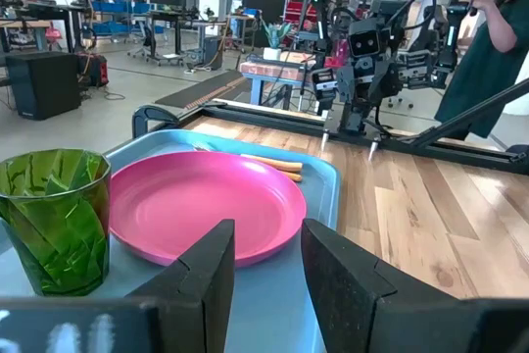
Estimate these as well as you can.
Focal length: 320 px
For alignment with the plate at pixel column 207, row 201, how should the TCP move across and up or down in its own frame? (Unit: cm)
Left: 6.0 cm, then down: 12.1 cm.

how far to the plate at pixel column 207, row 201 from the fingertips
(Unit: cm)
About 32.9 cm.

